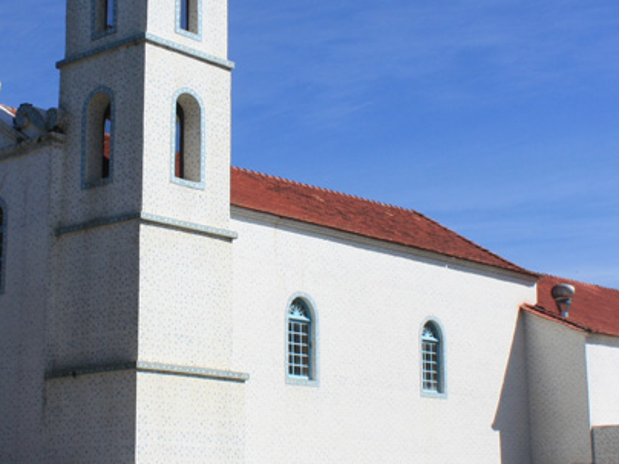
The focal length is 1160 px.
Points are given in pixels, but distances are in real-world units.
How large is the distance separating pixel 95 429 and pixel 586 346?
1580 cm

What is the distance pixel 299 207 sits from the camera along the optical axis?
25672 millimetres

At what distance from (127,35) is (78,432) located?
668 centimetres

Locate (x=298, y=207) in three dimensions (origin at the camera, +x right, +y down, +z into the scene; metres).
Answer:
(-0.26, -0.54, 25.58)

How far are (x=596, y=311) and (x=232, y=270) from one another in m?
16.9

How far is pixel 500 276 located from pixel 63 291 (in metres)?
14.5

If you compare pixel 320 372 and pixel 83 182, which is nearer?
pixel 83 182

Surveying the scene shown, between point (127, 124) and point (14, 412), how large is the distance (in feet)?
17.3

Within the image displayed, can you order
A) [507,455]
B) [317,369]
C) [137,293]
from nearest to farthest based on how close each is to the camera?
1. [137,293]
2. [317,369]
3. [507,455]

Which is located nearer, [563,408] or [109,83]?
[109,83]

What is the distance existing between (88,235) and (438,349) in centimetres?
1148

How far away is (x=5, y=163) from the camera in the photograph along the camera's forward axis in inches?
827

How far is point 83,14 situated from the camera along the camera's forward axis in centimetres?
2062

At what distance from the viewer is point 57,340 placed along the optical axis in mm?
19338

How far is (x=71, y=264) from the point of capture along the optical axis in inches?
765

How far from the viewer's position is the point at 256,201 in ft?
79.3

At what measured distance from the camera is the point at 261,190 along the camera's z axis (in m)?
25.6

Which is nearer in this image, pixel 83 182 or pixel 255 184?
pixel 83 182

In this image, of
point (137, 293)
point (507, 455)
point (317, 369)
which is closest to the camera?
point (137, 293)

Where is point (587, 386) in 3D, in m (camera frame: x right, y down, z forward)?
(6.97, 3.87, 30.11)

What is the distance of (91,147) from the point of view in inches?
785

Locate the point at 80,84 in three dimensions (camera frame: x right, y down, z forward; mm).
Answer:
(-4044, -2595, 20264)

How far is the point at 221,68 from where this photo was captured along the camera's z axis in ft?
67.7
